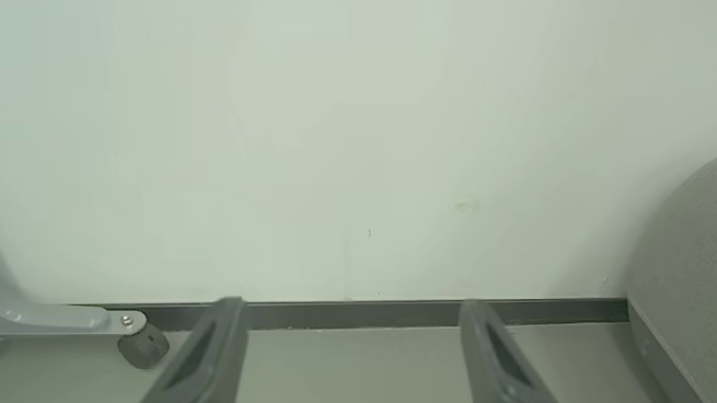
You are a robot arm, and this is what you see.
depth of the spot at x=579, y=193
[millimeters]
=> ~741 millimeters
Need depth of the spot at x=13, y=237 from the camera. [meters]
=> ~0.688 meters
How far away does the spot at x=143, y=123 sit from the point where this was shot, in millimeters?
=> ~639 millimeters
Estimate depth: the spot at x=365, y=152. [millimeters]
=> ~684 millimeters
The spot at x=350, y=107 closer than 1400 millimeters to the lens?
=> Yes
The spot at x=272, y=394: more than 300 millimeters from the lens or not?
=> Yes
